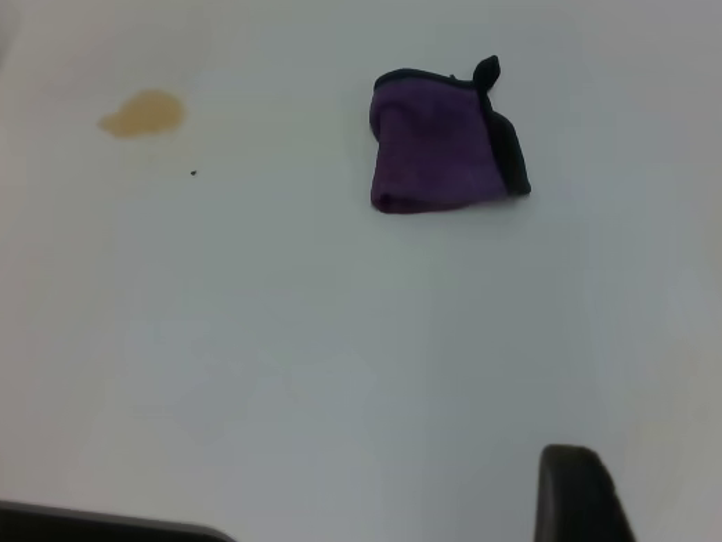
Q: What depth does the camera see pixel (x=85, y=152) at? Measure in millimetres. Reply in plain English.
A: Depth: 612 millimetres.
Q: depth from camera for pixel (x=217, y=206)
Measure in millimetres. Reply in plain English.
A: Maybe 587 millimetres.
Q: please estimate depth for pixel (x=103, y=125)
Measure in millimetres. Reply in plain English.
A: Roughly 626 millimetres.
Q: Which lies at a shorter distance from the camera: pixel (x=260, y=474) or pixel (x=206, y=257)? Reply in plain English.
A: Pixel (x=260, y=474) is in front.
